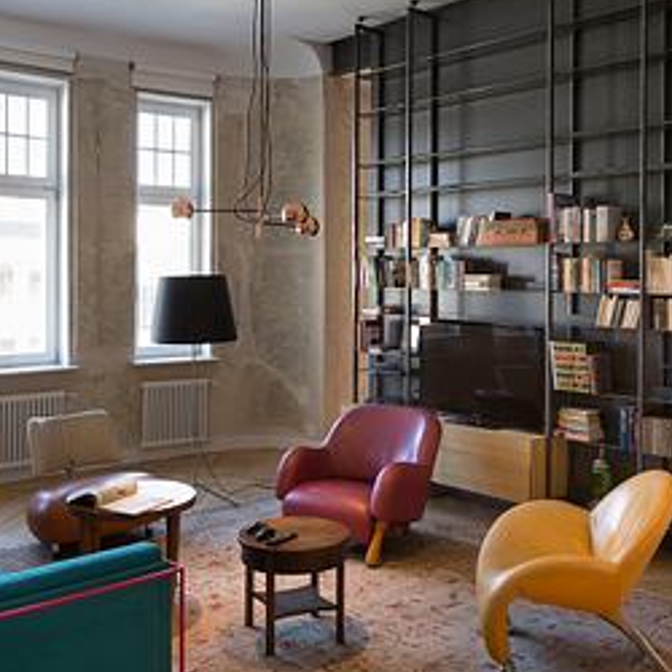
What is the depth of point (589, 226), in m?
4.95
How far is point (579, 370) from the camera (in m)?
5.03
